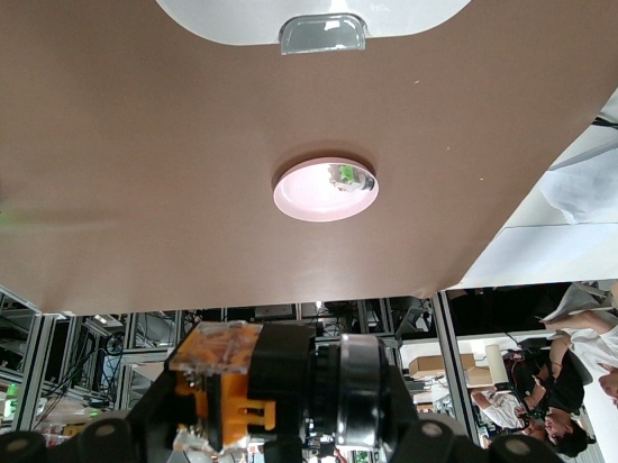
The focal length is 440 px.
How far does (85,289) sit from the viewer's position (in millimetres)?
1107

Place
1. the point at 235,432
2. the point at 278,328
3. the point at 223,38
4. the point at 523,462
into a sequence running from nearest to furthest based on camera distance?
the point at 523,462
the point at 235,432
the point at 278,328
the point at 223,38

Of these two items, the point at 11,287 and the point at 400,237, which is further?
the point at 11,287

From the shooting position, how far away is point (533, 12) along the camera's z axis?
0.485m

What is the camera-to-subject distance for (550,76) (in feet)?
1.875

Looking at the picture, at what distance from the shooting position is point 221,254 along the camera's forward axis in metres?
0.979

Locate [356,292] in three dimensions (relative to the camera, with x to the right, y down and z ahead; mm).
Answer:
(137, 176, 1255)

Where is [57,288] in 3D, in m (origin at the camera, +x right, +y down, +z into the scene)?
(-0.632, 0.143, 1.088)

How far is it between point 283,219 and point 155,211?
0.240 metres

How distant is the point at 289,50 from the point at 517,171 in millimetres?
581

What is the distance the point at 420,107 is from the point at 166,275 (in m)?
0.734

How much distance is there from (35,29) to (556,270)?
52.19 inches

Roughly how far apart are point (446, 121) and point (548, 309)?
6.094 feet

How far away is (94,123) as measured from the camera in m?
0.592

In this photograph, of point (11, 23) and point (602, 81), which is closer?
point (11, 23)

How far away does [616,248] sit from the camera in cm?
114.4

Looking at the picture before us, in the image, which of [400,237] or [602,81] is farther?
[400,237]

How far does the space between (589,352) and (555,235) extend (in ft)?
4.895

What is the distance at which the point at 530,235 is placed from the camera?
1.032 m

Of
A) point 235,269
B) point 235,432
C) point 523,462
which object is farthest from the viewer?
point 235,269

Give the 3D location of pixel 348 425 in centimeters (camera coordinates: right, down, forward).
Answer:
(1.2, 5.7, 12.6)

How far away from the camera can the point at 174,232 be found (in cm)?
87.6

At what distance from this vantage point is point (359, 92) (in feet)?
1.890
